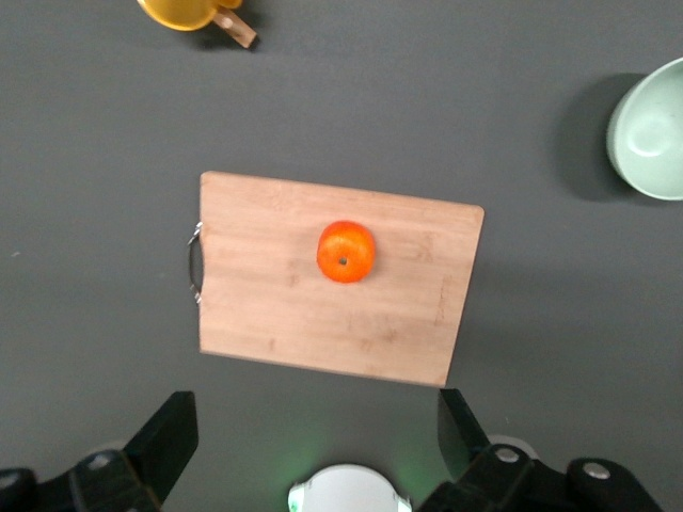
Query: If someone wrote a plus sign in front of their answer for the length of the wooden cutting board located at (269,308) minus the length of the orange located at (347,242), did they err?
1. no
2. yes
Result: 1.
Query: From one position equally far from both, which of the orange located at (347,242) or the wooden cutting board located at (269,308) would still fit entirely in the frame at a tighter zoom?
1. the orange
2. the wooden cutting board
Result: 1.
